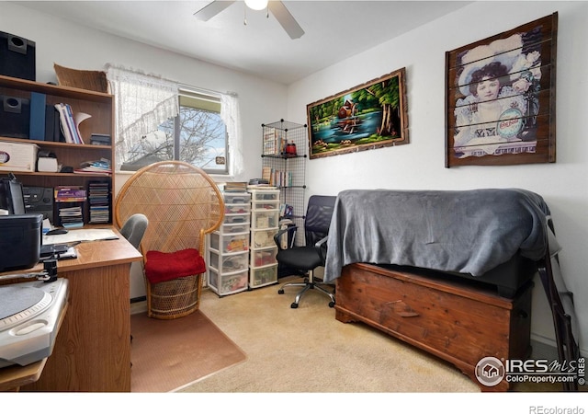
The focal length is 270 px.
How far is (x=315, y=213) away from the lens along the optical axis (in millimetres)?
2973

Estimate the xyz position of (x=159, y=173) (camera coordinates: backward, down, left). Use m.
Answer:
(-2.57, -0.31, 1.26)

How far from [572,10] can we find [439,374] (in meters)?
2.28

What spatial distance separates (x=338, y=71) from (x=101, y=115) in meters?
2.33

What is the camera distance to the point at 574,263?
165cm

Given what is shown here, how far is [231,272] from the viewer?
2.78 metres

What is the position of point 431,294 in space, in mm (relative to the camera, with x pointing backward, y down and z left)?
(-1707, 548, -857)

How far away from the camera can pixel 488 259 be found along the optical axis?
1417 mm

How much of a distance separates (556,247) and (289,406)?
4.94 feet

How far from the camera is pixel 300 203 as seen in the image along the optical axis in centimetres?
348

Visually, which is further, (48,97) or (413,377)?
(48,97)

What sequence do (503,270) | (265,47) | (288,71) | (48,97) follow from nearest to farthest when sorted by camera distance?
(503,270) → (48,97) → (265,47) → (288,71)

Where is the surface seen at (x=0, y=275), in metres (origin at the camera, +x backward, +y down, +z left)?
(-0.96, 0.24, 1.04)

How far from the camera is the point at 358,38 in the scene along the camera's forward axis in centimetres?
249

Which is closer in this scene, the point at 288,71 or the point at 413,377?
the point at 413,377

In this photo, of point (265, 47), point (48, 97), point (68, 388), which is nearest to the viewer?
point (68, 388)

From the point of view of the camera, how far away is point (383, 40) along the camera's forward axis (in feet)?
8.30

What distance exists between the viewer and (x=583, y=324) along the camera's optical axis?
5.36 feet

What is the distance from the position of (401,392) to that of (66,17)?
11.7 ft

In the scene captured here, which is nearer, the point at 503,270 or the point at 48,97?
the point at 503,270

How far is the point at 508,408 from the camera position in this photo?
1.05m

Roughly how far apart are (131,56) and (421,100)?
2.62m

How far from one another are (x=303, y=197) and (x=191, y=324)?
189 centimetres
